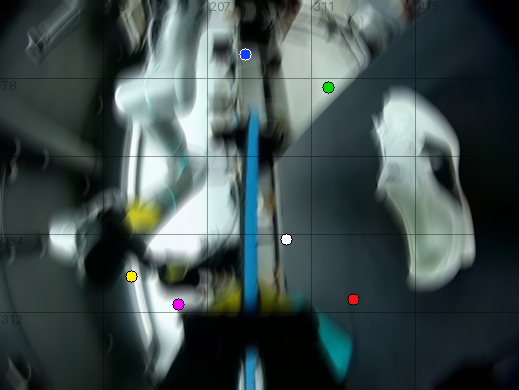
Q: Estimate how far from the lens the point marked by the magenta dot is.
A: Around 288 centimetres.
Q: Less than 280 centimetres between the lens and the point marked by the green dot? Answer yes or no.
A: Yes.
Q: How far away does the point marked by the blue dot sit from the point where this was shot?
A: Around 345 centimetres.
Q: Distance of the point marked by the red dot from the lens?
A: Around 41 centimetres.
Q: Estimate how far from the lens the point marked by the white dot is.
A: Around 93 centimetres.
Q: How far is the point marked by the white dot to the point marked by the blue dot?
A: Around 411 centimetres.
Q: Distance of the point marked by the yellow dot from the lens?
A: Around 240 centimetres.
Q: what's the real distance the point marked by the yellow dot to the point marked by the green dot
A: Around 362 centimetres.
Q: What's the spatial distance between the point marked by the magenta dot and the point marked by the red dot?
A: Around 341 centimetres.
